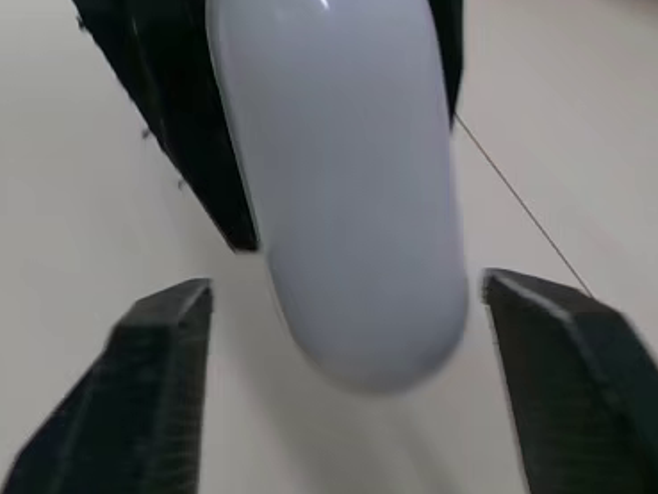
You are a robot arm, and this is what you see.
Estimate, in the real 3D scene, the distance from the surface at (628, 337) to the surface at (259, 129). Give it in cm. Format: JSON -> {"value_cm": 4.5}
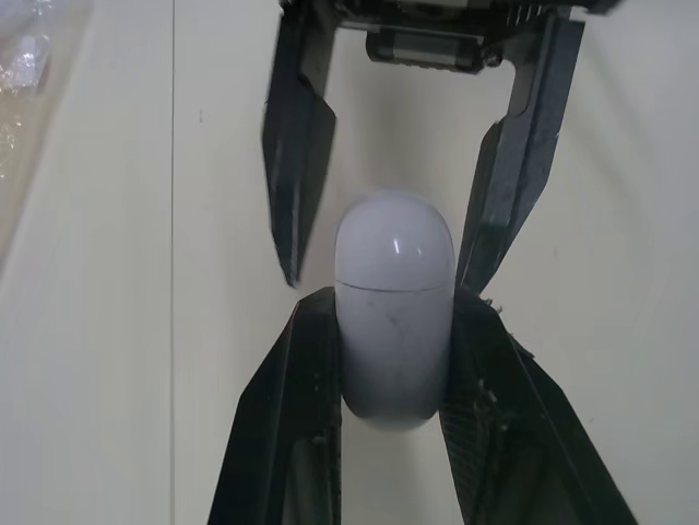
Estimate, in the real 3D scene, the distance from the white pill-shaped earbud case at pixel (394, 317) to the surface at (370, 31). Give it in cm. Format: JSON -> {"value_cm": 9.2}
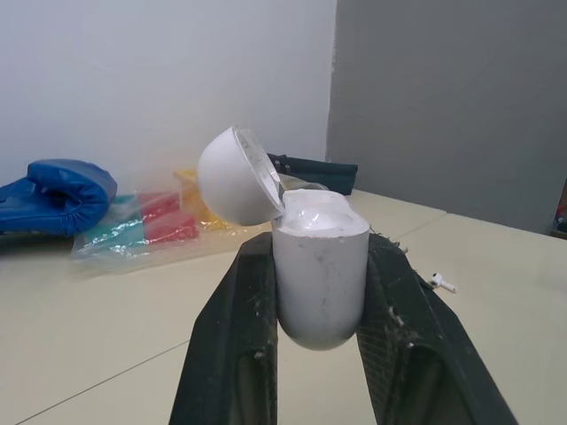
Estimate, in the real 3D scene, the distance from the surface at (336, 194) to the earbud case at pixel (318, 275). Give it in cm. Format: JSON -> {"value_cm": 2.3}
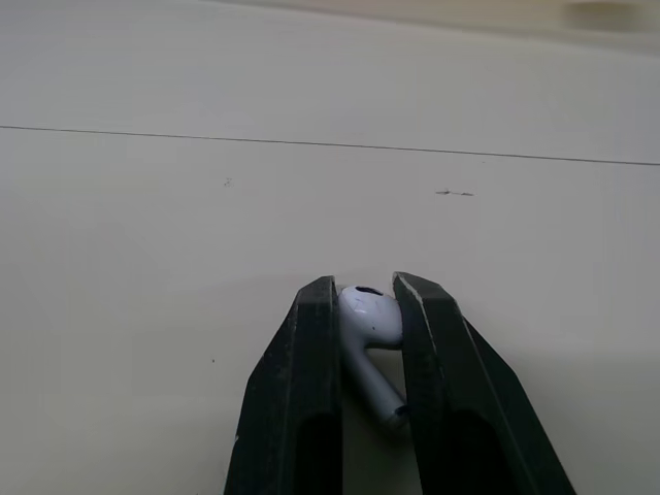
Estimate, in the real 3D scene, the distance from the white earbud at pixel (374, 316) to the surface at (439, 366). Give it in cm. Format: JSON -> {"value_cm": 2.4}
